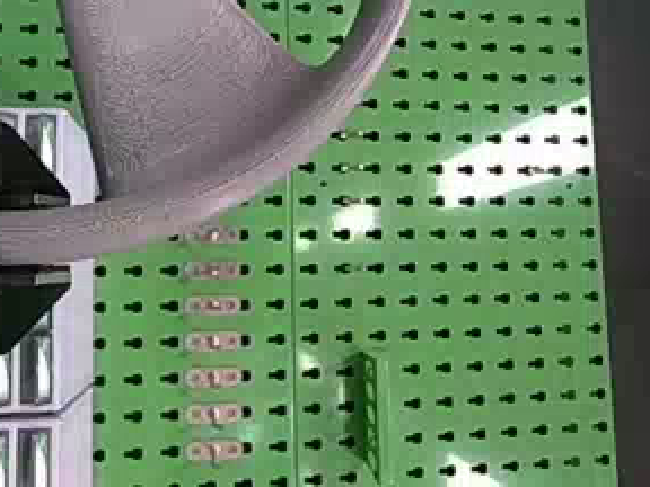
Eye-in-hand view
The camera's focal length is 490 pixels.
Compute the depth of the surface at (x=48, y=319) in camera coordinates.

approximately 18.8 inches

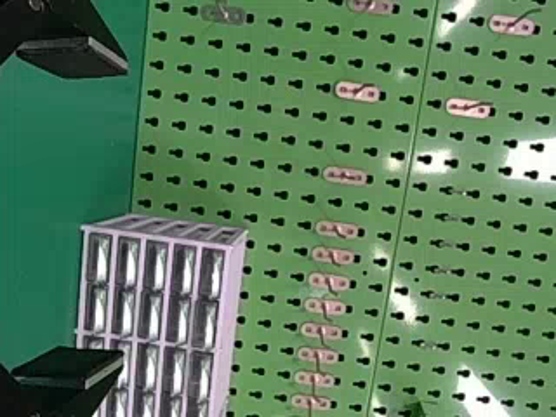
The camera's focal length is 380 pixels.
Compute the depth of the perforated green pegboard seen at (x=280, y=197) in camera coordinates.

approximately 27.9 inches

